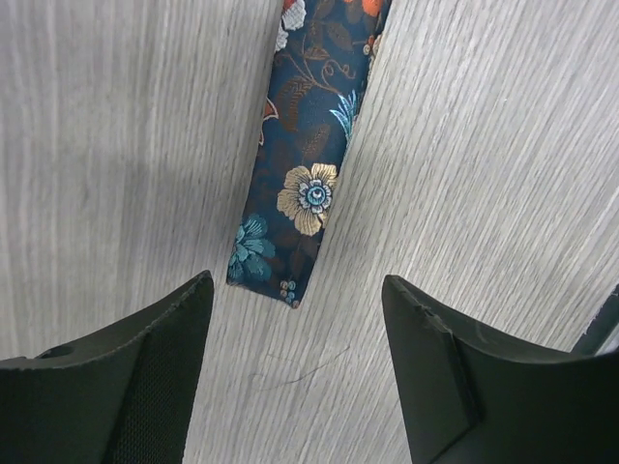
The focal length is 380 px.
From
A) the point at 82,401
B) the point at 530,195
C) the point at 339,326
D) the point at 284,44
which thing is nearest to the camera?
the point at 82,401

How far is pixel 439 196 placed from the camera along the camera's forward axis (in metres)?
0.16

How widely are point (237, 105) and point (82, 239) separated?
3.47 inches

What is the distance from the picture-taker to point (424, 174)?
15.6 centimetres

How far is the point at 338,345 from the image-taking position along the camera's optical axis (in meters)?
0.19

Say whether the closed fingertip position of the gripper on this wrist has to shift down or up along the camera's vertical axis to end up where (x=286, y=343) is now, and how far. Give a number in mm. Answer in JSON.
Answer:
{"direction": "down", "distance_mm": 36}

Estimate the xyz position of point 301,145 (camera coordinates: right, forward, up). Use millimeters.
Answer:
(-3, 128, 30)

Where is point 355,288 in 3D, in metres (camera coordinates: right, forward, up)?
(0.021, 0.177, -0.025)

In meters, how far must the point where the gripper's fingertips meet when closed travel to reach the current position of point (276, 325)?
0.04

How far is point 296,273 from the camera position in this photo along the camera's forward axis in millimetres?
143

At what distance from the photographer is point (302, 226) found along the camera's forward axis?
137 millimetres

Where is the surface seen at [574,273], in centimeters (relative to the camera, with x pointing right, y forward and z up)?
(12.5, 17.8, -1.9)

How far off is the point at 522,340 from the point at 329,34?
0.10 meters

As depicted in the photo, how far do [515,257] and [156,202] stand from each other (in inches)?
6.33

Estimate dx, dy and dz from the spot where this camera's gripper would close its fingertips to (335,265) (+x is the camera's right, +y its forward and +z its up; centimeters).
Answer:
(1.4, 2.2, 0.4)

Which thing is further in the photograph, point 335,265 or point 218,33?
point 335,265

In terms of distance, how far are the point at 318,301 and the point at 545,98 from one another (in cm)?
12.5

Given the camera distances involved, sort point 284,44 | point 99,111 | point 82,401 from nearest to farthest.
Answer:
point 82,401
point 284,44
point 99,111

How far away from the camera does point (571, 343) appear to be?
196 mm

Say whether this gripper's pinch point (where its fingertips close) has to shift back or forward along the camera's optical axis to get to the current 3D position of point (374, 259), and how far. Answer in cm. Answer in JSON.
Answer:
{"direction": "forward", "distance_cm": 2.1}

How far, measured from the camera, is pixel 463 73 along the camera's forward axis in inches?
5.53

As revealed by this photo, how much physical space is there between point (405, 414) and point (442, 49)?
12.6cm

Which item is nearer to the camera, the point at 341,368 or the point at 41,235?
the point at 41,235

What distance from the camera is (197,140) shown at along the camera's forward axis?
14.7cm

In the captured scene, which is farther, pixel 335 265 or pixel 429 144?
pixel 335 265

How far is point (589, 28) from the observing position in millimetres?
136
